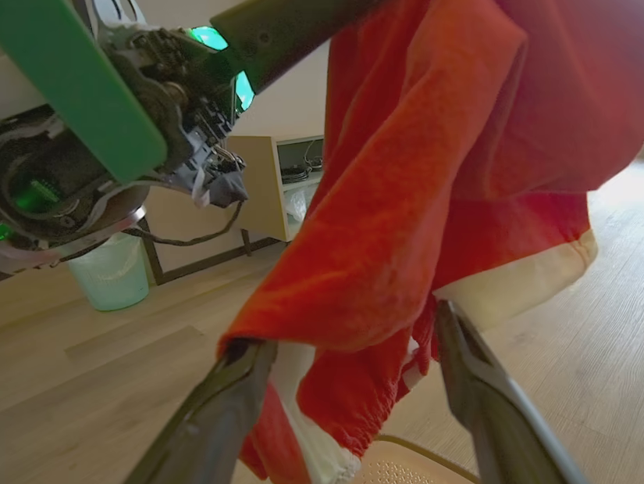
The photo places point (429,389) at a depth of 0.79 m.
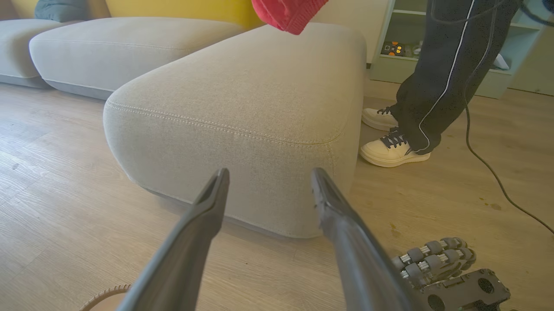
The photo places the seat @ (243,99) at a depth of 0.40 m.
